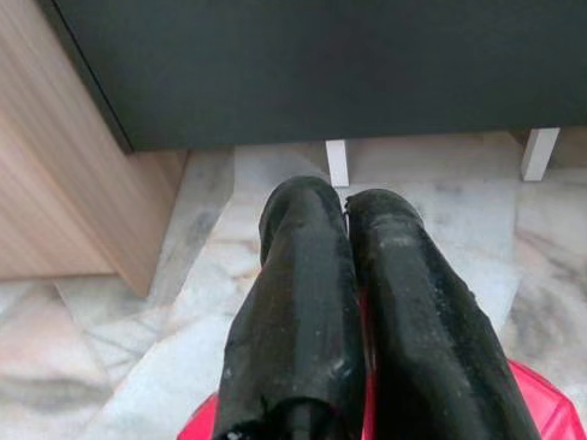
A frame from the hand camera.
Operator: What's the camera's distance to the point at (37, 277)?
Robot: 0.924 m
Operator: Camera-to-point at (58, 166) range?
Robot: 0.721 m
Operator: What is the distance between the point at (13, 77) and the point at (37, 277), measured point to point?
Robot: 0.416 m
